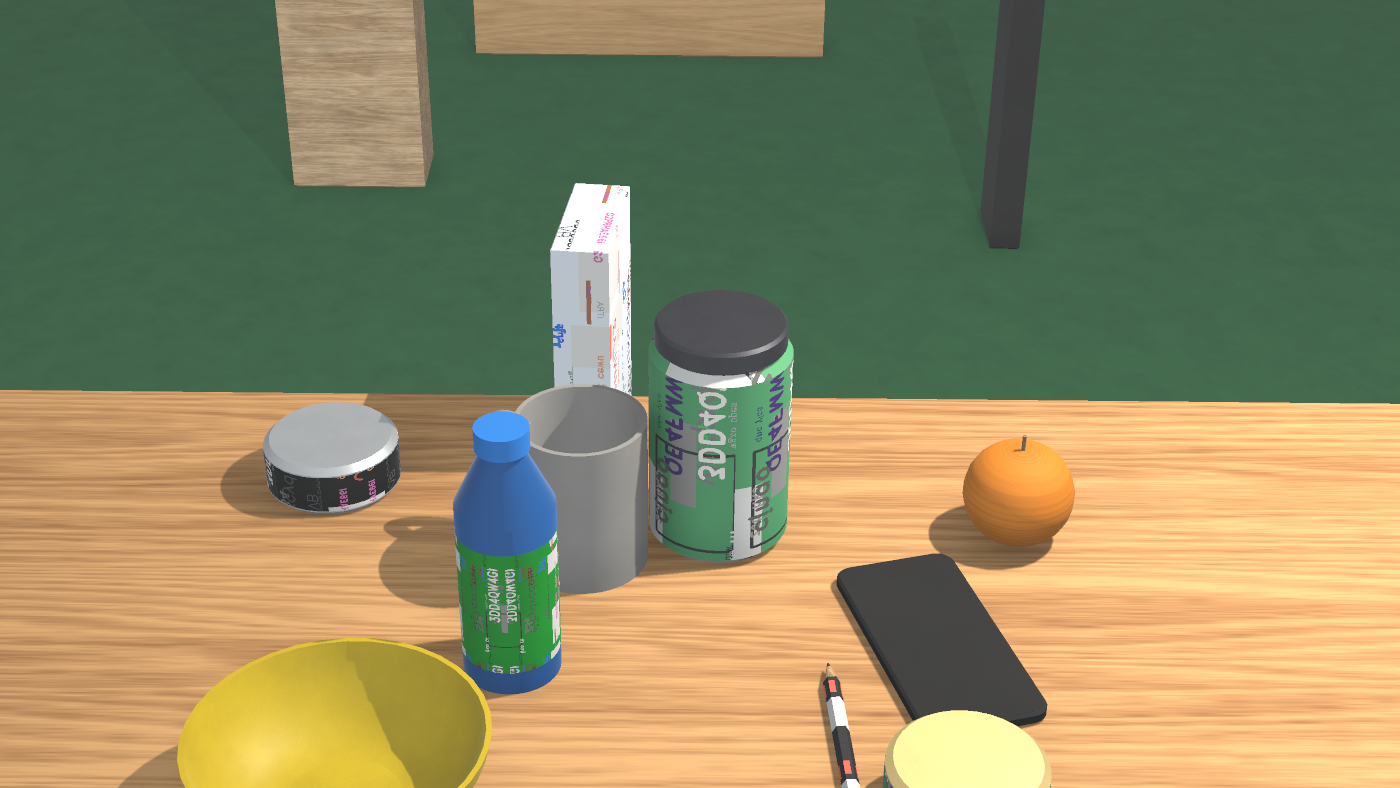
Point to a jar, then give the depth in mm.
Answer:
(719, 425), 1179 mm

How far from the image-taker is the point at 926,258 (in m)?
3.58

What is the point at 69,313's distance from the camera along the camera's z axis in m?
3.38

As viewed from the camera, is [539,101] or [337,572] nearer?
[337,572]

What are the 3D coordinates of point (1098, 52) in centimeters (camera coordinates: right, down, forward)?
(86.1, -73.8, 439.7)

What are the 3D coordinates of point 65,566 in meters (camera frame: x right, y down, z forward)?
(-0.383, 0.104, 1.229)

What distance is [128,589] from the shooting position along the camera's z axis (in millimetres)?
1210

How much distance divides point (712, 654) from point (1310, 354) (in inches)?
93.36

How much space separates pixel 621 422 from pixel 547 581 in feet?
0.50

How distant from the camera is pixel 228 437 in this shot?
1352 millimetres

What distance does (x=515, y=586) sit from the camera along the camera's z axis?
1.09 m

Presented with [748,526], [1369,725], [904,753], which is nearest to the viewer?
[904,753]

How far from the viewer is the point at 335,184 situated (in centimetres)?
379.2

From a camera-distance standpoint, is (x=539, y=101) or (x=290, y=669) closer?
(x=290, y=669)

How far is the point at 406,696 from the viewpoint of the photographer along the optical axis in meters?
1.09

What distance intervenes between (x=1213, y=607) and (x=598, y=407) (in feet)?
1.26

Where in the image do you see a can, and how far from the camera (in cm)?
(332,458), 126.8 cm

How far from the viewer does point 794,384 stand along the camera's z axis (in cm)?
321.4

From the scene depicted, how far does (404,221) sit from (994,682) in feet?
8.80
